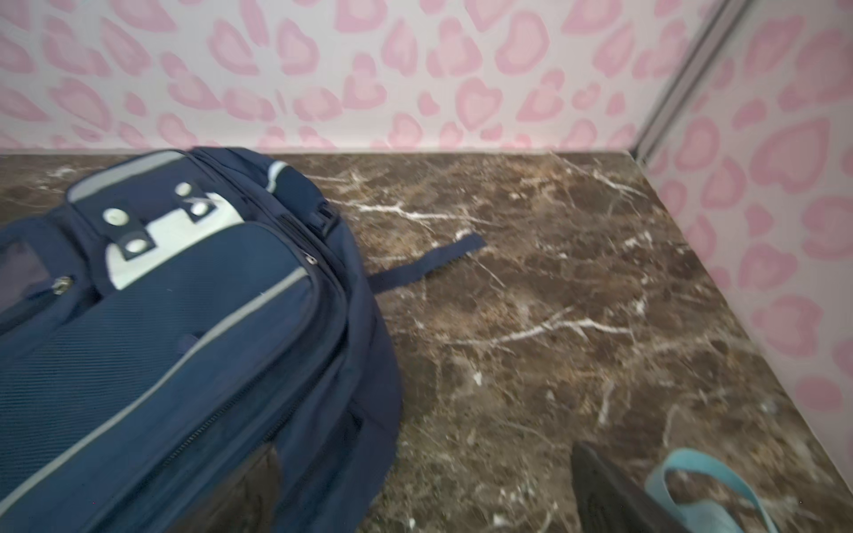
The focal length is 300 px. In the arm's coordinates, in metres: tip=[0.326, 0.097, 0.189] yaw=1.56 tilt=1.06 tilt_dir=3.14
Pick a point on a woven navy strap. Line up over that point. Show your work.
Woven navy strap: at (386, 280)
Where the gripper would land: (424, 465)
Gap right in the image ≈ -0.042 m
Gap up in the image ≈ 0.173 m
Image right, in the arm's axes = (cos(yaw), sin(yaw)) = (cos(1.56), sin(1.56)) = (0.011, 1.000)
Image up, in the arm's axes = (-sin(yaw), cos(yaw)) = (-1.000, 0.011)
Move = gap right × image right + gap up × image up = -0.042 × (0.011, 1.000) + 0.173 × (-1.000, 0.011) = (-0.173, -0.040) m
Target = tip + move = (0.326, 0.097) + (-0.173, -0.040) = (0.153, 0.057) m
Length of the move = √((-0.173)² + (-0.040)²) = 0.178 m
Lined up before the move (within 0.02 m)? 0.178 ≥ 0.02, so no
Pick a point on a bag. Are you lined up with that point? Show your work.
Bag: at (200, 376)
Where the gripper would land: (424, 465)
Gap right in the image ≈ -0.142 m
Gap up in the image ≈ 0.042 m
Image right, in the arm's axes = (cos(yaw), sin(yaw)) = (cos(1.56), sin(1.56)) = (0.011, 1.000)
Image up, in the arm's axes = (-sin(yaw), cos(yaw)) = (-1.000, 0.011)
Move = gap right × image right + gap up × image up = -0.142 × (0.011, 1.000) + 0.042 × (-1.000, 0.011) = (-0.044, -0.142) m
Target = tip + move = (0.326, 0.097) + (-0.044, -0.142) = (0.282, -0.045) m
Length of the move = √((-0.044)² + (-0.142)²) = 0.149 m
Lined up (within 0.02 m)? 0.149 ≥ 0.02, so no
